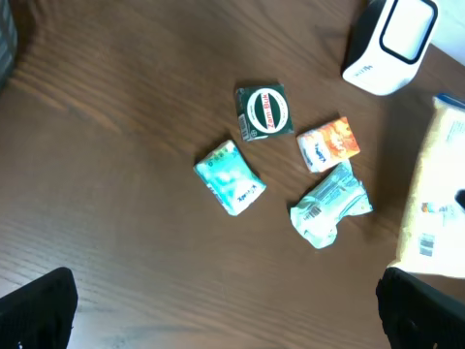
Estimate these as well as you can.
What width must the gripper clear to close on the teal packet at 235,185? It measures about 4.9 cm.
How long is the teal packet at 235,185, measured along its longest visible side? Best guess, 7.4 cm.
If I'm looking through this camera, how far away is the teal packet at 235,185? 36.0 cm or so.
